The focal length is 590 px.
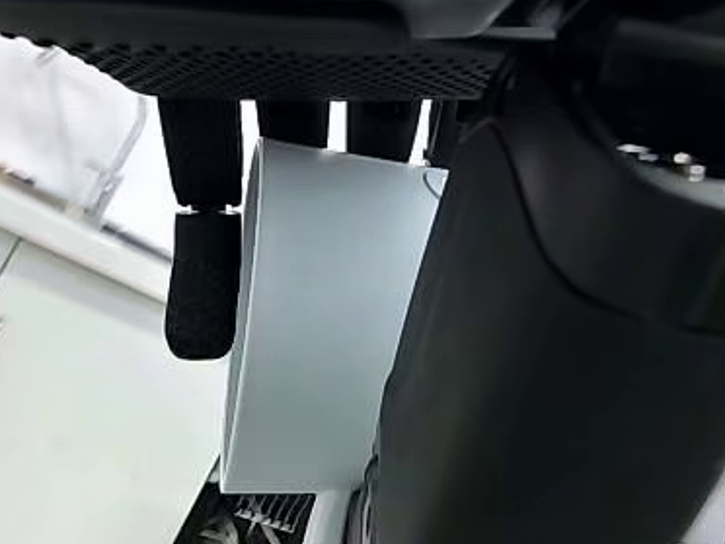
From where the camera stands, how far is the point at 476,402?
3.13 inches

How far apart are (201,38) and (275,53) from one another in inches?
0.47

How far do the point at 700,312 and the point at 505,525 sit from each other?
4.1 centimetres

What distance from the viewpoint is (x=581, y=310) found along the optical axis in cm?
6.9

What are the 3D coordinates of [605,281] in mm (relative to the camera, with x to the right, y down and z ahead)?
(27, 1, 66)

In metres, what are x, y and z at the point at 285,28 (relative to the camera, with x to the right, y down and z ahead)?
(-0.008, -0.026, 0.061)

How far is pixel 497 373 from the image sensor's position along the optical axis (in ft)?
0.252

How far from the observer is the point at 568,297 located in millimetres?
69

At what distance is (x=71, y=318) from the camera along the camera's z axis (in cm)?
85.9

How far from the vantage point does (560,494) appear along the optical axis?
0.082 m

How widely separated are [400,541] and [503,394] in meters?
0.035

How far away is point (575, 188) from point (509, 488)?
42 millimetres

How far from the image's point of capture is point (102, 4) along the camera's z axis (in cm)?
5.9

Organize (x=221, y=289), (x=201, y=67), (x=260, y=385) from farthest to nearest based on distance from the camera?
1. (x=221, y=289)
2. (x=260, y=385)
3. (x=201, y=67)

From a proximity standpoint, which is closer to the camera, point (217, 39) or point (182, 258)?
point (217, 39)

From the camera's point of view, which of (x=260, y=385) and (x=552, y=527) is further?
(x=260, y=385)

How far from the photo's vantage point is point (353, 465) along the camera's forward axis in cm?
12.5

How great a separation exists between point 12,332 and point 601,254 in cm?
92.0

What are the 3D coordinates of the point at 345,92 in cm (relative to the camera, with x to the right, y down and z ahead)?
(-0.3, -3.0, 9.7)

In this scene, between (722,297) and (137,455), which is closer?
(722,297)

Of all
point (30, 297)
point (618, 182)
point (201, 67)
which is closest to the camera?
point (618, 182)

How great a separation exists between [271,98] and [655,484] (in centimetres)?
8.1

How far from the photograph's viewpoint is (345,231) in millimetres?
123
